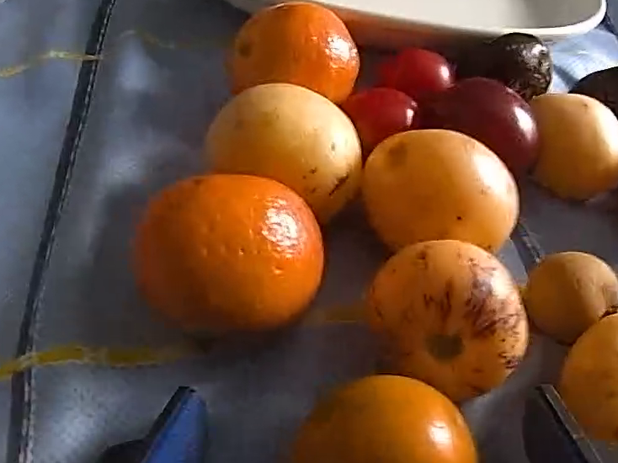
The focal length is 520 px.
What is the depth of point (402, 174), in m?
0.135
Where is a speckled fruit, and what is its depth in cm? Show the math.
Pixel: (450, 317)
Opposite edges: (407, 246), (493, 388)
Apparent size = √((493 − 407)² + (388 − 246)²) = 166 px
Actual size ≈ 4.0 cm
Depth = focal length × actual size ÷ apparent size = 520 × 4.0 ÷ 166 = 12.5 cm
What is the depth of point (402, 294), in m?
0.117
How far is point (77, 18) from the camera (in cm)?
22.5
